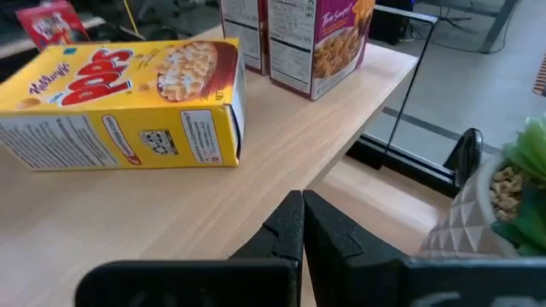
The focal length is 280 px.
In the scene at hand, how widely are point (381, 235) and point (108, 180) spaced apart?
0.245 m

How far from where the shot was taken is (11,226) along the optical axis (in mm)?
129

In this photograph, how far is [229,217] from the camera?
13.1 cm

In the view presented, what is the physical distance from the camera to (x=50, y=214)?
133mm

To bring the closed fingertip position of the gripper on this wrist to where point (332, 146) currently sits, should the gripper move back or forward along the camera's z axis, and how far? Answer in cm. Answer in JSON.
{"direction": "forward", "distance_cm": 5.5}

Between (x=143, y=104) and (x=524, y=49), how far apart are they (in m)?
3.097

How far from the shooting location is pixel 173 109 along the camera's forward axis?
0.409ft

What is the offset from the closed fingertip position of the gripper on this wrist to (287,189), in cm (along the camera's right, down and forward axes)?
(-0.7, 0.1, 3.3)

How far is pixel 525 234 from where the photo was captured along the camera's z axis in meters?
0.139

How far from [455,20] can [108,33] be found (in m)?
3.013

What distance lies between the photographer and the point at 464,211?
0.567 feet

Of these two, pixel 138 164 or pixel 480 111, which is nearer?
pixel 138 164

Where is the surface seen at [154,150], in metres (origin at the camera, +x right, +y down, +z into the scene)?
(-0.065, -0.001, 0.142)

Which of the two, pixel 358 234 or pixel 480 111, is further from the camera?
pixel 480 111

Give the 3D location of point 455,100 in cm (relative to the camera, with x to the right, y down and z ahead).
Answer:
(113.3, -33.9, 178.5)

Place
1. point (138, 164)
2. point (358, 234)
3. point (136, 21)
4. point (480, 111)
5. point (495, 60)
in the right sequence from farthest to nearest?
point (136, 21)
point (495, 60)
point (480, 111)
point (138, 164)
point (358, 234)

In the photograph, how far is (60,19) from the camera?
43.5 centimetres

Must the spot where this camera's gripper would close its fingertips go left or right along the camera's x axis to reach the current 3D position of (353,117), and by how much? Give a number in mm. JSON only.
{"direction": "right", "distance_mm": 38}

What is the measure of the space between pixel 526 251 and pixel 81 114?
223mm

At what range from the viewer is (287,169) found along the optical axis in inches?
5.95

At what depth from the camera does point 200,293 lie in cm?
3.5

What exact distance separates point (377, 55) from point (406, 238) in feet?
0.590

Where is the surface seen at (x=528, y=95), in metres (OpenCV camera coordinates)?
(1.633, -0.372, 1.809)

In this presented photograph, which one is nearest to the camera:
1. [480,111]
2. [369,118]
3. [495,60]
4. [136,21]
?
[369,118]

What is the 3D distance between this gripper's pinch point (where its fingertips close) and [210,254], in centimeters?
4.8

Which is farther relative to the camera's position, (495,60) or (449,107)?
(495,60)

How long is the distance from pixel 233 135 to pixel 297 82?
7.7 centimetres
